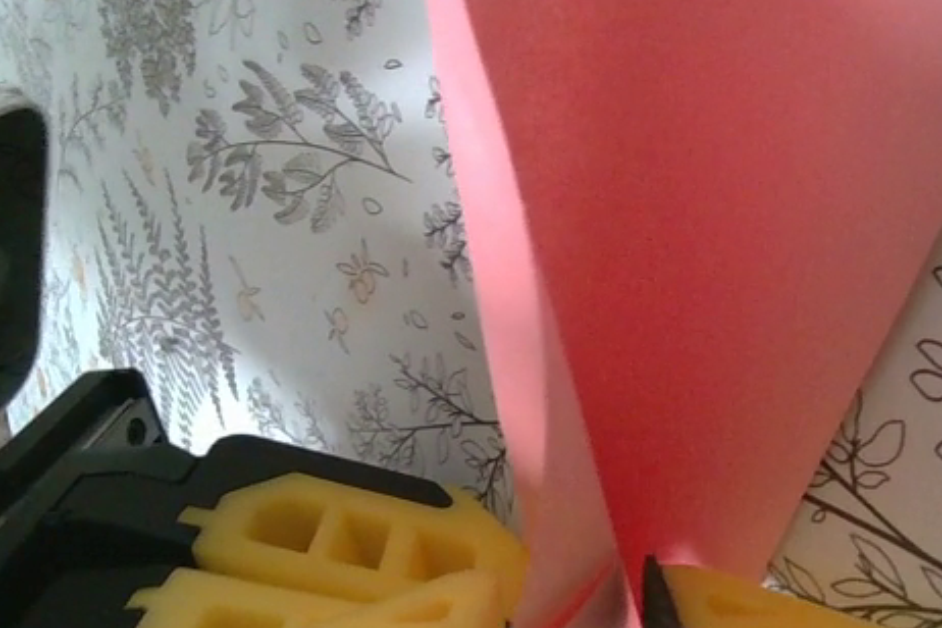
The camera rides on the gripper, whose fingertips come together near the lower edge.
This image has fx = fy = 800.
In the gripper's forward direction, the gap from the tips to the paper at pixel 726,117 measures 0.8 cm.
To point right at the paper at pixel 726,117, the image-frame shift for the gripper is up.
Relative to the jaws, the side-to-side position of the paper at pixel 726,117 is 1.4 cm right.
